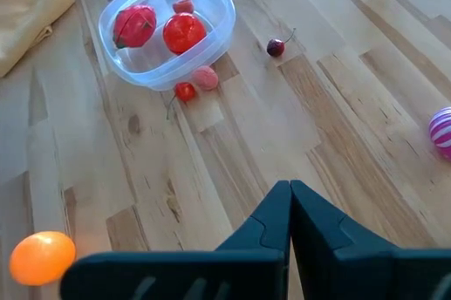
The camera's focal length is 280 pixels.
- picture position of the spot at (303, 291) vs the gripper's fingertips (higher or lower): lower
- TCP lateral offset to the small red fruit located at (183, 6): 13.1 cm to the left
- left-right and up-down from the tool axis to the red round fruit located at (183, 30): 11.5 cm to the left and 6.6 cm up
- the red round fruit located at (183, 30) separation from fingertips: 33.1 cm
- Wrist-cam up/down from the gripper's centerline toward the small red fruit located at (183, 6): up
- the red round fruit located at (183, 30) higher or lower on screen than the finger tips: higher
